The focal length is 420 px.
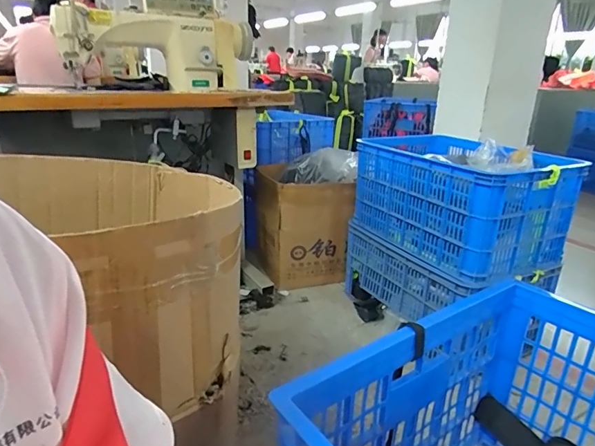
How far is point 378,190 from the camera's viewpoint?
4.528ft

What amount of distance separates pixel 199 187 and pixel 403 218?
0.668 metres

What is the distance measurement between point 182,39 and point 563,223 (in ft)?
3.988

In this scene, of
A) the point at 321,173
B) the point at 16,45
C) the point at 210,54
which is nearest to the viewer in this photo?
the point at 210,54

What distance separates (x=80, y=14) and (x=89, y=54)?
0.103 m

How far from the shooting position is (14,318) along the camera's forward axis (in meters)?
0.186

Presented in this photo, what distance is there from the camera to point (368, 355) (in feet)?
2.147

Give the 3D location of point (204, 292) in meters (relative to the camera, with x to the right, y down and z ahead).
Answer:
(-0.125, 0.093, 0.569)

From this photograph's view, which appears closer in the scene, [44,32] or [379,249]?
[379,249]

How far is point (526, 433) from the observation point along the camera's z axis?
2.849ft

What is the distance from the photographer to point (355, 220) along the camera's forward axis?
59.36 inches

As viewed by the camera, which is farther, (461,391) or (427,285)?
(427,285)

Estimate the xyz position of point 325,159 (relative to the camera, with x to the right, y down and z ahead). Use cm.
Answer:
(10.5, -23.9, 159.2)

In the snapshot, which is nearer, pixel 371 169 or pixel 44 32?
pixel 371 169

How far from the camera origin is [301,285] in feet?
5.384

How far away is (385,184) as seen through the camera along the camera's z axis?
1343mm

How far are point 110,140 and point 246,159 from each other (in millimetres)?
464

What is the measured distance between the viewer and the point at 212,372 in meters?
0.630

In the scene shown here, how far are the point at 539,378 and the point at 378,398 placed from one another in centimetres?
39.4

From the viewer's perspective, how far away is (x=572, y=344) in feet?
2.623

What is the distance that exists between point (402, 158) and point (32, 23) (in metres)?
2.070

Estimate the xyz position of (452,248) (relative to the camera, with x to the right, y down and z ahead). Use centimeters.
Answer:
(41.7, 6.9, 113.9)

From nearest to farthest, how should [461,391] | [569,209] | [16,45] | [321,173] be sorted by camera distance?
[461,391] → [569,209] → [321,173] → [16,45]
